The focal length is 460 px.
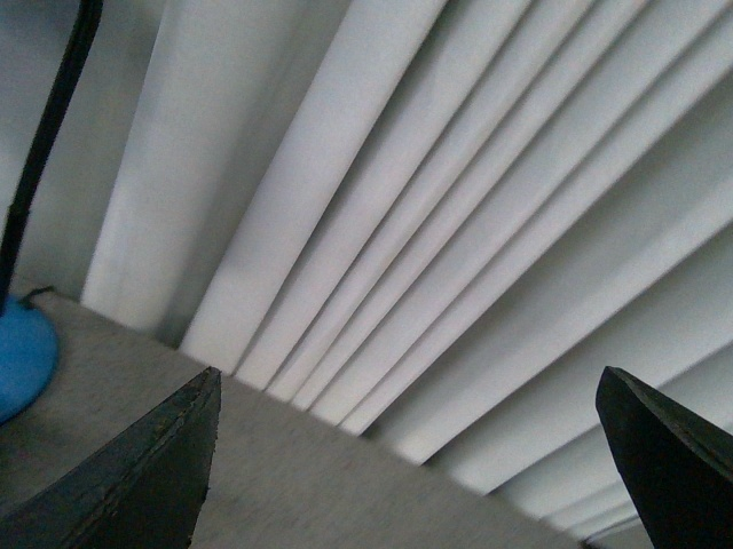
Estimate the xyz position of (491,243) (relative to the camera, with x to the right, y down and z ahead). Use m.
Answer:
(0.088, -0.026, 0.324)

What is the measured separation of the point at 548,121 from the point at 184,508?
0.917ft

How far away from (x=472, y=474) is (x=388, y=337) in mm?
228

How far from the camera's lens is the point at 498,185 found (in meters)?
0.307

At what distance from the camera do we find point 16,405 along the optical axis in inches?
13.10

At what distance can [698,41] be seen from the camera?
240 millimetres

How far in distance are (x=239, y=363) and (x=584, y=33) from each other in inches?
15.21

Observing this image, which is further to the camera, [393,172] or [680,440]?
[393,172]

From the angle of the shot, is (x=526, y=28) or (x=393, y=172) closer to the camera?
(x=526, y=28)

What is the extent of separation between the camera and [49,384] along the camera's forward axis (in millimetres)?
363

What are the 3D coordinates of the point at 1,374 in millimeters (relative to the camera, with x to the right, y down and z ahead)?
(-270, 70, 334)

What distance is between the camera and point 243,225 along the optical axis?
0.367 meters

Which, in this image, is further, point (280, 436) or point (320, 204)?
point (280, 436)

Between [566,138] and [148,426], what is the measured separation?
0.280 metres

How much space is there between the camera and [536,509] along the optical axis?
0.538 m

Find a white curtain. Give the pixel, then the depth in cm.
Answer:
[458,229], 33.3 cm

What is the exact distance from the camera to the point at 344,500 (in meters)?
0.431

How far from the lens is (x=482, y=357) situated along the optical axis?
0.427 meters

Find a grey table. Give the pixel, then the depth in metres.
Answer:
[286,480], 0.413 metres

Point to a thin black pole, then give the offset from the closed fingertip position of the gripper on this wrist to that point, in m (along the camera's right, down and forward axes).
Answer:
(46, 137), offset (-0.194, -0.105, 0.161)
